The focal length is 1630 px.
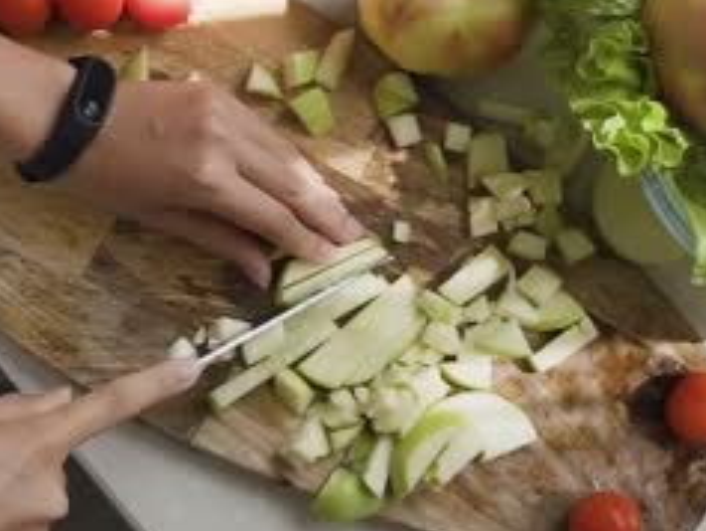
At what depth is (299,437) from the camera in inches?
35.1

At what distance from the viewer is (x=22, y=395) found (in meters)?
0.88

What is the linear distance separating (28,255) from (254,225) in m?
0.13

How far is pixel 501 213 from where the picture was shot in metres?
0.95

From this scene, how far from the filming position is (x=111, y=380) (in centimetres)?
91

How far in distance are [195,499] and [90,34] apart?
29 centimetres

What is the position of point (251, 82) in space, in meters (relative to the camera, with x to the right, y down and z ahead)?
(-0.06, -0.11, 0.96)

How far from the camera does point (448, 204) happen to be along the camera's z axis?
0.96 metres

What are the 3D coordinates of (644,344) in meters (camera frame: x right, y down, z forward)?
(0.17, 0.05, 0.94)

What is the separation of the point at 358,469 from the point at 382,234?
144 mm

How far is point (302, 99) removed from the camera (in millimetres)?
955

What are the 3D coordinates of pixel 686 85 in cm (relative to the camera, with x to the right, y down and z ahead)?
(17, -9, 84)

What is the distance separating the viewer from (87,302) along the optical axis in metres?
0.92

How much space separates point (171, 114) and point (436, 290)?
18 centimetres

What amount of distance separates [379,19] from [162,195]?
0.53 ft

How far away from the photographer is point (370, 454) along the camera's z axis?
0.89 m

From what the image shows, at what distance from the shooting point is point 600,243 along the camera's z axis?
959 millimetres

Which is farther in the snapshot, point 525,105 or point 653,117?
point 525,105

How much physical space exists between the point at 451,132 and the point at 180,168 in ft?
0.56
